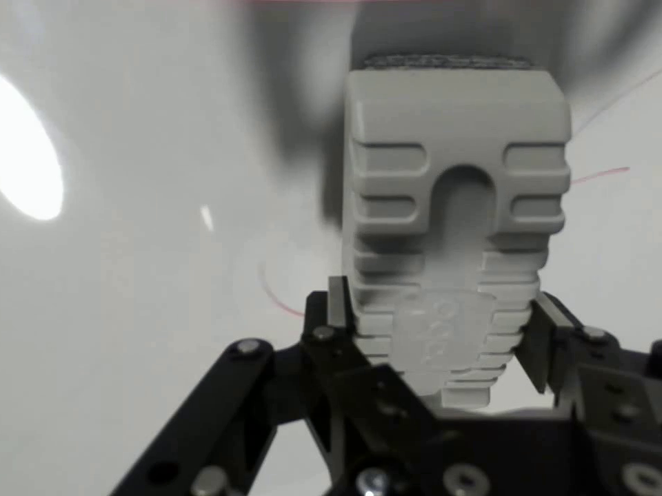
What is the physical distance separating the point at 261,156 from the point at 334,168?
1.06 inches

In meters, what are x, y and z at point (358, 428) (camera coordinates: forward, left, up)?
(0.090, -0.005, -0.032)

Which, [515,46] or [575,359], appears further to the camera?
[515,46]

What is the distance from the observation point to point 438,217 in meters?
0.137

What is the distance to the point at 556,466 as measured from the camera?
0.086m

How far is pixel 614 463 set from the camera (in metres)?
0.076

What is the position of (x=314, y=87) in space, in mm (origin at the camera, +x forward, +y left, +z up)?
(168, 6, 53)

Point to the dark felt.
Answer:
(447, 62)

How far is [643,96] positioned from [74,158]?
0.209 m

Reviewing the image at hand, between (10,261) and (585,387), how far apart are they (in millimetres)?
194

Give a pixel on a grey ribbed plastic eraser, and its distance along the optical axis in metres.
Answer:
(461,138), 0.127 metres

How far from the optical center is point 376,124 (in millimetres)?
126

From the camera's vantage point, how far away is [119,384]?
242 millimetres

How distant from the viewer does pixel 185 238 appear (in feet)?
0.646

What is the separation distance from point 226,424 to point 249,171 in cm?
10.6

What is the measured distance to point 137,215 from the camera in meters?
0.187

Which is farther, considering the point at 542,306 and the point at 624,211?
the point at 624,211

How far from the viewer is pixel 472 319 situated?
0.152 m

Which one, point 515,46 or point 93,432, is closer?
point 515,46
